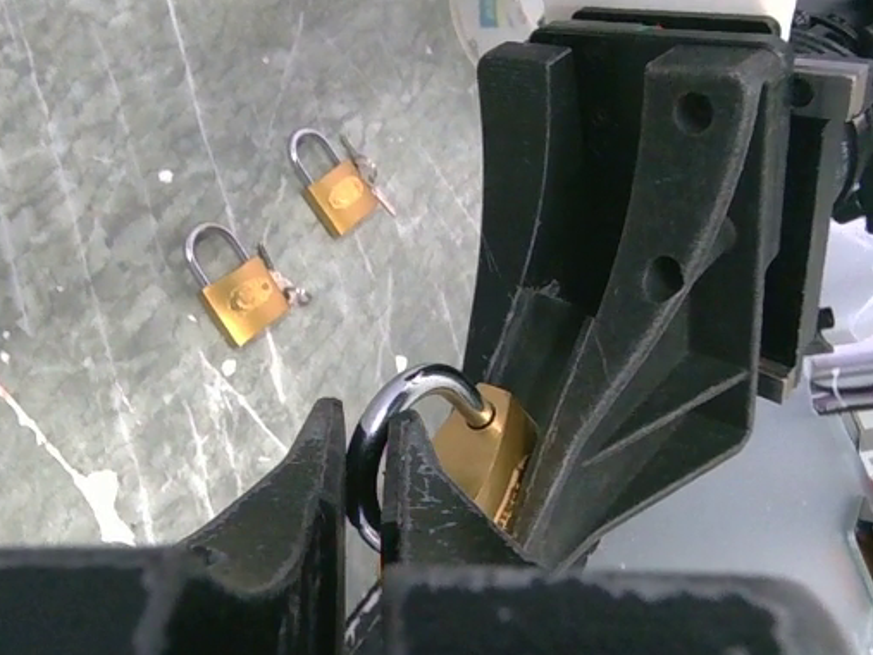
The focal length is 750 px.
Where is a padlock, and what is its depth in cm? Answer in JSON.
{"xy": [247, 300], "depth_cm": 35.2}
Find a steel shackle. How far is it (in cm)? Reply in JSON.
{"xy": [429, 380], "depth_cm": 14.6}
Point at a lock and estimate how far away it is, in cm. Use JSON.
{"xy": [484, 438], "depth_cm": 15.9}
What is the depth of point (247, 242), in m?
0.373
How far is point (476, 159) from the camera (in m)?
0.505
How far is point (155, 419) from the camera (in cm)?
32.4
